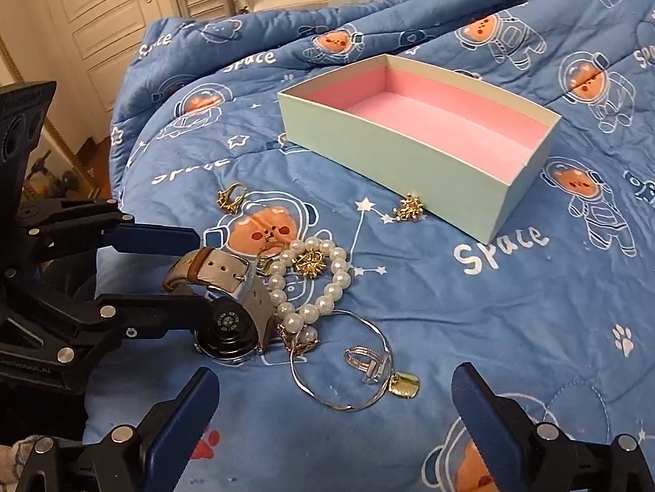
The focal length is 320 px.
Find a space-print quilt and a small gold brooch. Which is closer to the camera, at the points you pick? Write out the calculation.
Space-print quilt: at (606, 310), depth ≈ 14.7 cm
Small gold brooch: at (309, 263), depth ≈ 18.4 cm
Compare the depths: 14.7 < 18.4
Closer: space-print quilt
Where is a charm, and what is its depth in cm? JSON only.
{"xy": [228, 204], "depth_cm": 22.0}
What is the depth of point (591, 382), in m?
0.128
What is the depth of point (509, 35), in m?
0.246
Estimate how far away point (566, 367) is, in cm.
13.5
